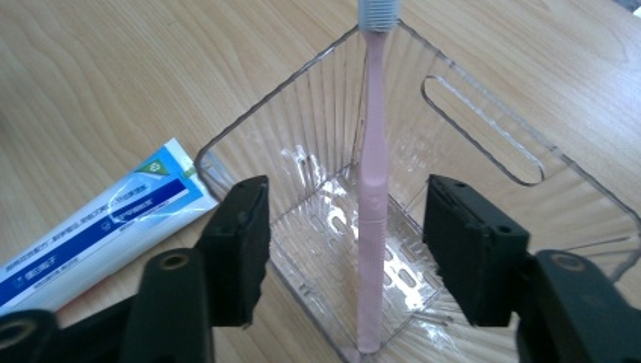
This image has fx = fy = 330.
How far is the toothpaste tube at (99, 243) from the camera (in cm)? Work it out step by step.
Actual size ≈ 4.0 cm
Edges: (79, 211), (117, 270)
Size in the image = sqrt((117 - 79)^2 + (270 - 211)^2) = 70 px
Distance from the camera = focal length * actual size / size in the image = 330 * 4.0 / 70 = 18.9 cm
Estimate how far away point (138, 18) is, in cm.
27.6
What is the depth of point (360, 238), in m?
0.14
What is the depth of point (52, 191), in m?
0.22
